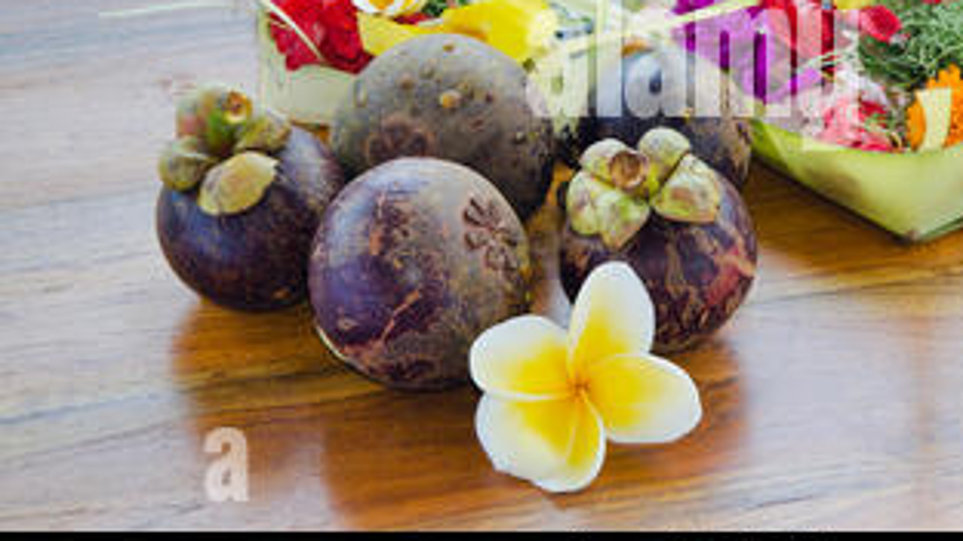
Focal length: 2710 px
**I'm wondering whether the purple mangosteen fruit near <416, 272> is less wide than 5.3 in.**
yes

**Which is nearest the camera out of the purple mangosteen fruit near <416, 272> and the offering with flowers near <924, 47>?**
the purple mangosteen fruit

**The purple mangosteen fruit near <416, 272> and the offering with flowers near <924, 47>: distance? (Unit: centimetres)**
21.9 cm

